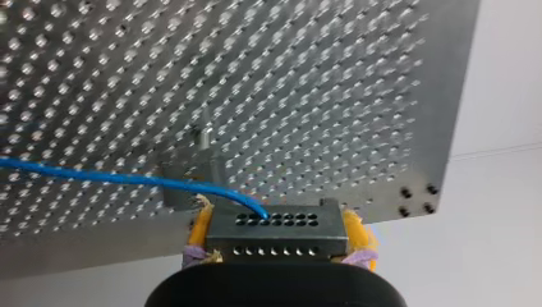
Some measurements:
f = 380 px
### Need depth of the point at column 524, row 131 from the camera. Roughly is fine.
about 25 in

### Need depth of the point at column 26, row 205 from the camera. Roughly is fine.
about 15 in

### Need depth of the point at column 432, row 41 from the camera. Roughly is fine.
about 13 in

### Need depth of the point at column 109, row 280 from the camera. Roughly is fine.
about 18 in

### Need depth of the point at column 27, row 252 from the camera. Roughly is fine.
about 16 in

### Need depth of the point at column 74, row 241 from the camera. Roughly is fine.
about 16 in

